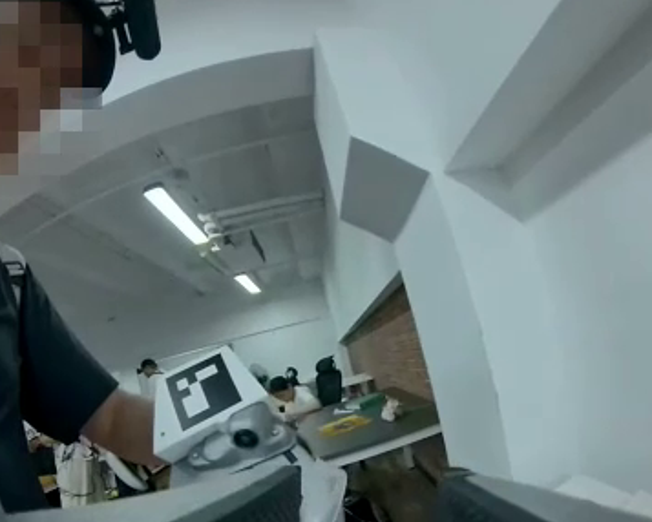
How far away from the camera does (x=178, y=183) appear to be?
8.391ft

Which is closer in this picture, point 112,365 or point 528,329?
point 528,329

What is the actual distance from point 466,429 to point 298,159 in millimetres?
2812

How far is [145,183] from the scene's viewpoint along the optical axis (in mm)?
2797

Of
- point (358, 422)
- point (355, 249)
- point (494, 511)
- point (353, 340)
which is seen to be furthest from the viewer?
point (353, 340)

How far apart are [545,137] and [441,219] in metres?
0.281

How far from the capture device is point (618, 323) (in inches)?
12.49

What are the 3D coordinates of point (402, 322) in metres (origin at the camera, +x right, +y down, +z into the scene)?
(0.479, 0.374, 1.645)

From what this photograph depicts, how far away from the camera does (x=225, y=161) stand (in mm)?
2799

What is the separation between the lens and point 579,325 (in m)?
0.406

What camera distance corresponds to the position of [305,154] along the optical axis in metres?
2.831

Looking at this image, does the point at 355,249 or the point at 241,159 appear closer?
the point at 355,249

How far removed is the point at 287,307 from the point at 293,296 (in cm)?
23.8

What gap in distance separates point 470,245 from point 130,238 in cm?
431.7

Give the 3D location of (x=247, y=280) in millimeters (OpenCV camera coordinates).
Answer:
(-1459, 325, 5138)

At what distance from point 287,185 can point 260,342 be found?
121.64 inches

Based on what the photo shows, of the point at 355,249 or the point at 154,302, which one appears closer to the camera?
the point at 355,249

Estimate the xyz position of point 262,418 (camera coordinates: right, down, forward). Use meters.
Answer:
(-0.049, 0.110, 0.175)

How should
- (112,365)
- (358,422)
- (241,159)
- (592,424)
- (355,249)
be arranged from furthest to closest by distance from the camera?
(112,365)
(241,159)
(355,249)
(358,422)
(592,424)

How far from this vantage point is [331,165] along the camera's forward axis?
977 mm

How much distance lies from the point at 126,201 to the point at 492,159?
3620 mm

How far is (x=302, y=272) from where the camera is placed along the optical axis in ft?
17.981

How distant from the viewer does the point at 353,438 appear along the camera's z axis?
1.079 meters
